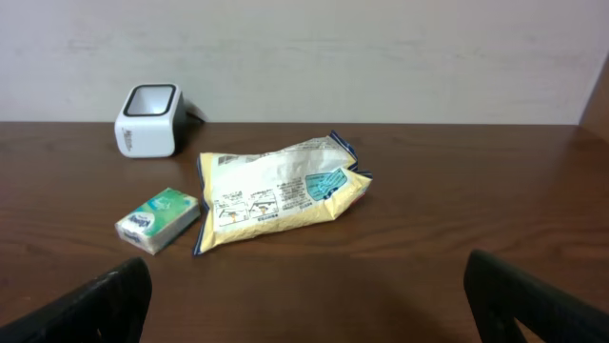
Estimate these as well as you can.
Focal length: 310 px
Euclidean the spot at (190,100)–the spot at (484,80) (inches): 21.4
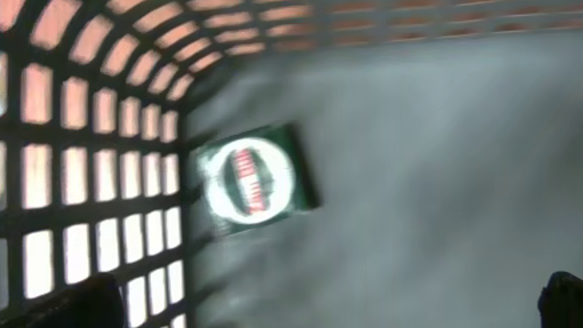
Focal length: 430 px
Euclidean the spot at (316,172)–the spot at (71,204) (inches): 6.2
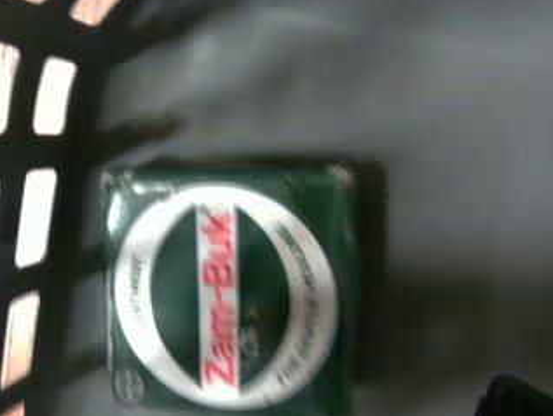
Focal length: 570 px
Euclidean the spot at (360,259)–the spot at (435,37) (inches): 2.4
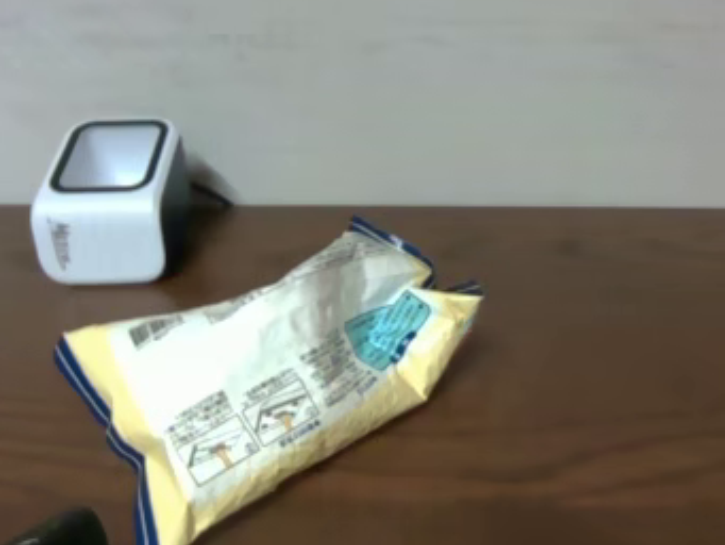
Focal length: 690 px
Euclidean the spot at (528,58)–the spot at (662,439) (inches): 12.9
